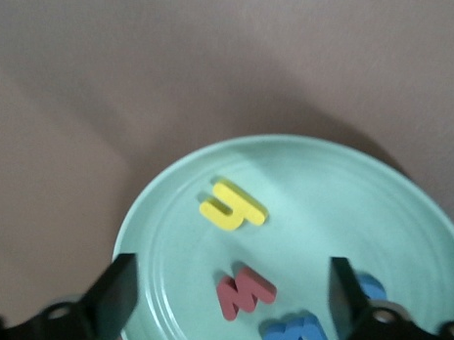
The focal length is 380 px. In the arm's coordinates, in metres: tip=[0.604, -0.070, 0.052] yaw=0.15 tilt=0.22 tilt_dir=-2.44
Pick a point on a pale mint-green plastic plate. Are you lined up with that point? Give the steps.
Pale mint-green plastic plate: at (336, 203)
Spot straight below the gripper: (258, 225)
Gap right in the image ≈ 0.044 m
Gap up in the image ≈ 0.016 m
Image right, in the arm's axes = (cos(yaw), sin(yaw)) = (cos(0.15), sin(0.15)) = (0.989, 0.149)
Image up, in the arm's axes = (-sin(yaw), cos(yaw)) = (-0.149, 0.989)
Move = gap right × image right + gap up × image up = 0.044 × (0.989, 0.149) + 0.016 × (-0.149, 0.989) = (0.041, 0.022) m
Target = tip + move = (0.604, -0.070) + (0.041, 0.022) = (0.645, -0.048) m
Length of the move = √(0.041² + 0.022²) = 0.047 m
Lined up (within 0.02 m)? 0.047 ≥ 0.02, so no
